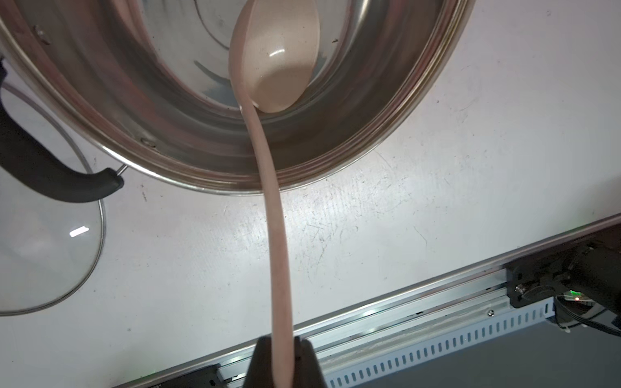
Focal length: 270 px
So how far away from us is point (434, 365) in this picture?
421 mm
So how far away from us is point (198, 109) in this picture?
243 mm
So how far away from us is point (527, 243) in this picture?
389 mm
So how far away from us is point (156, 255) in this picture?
299 mm
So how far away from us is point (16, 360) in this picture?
303 mm
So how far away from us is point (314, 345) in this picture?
373 mm
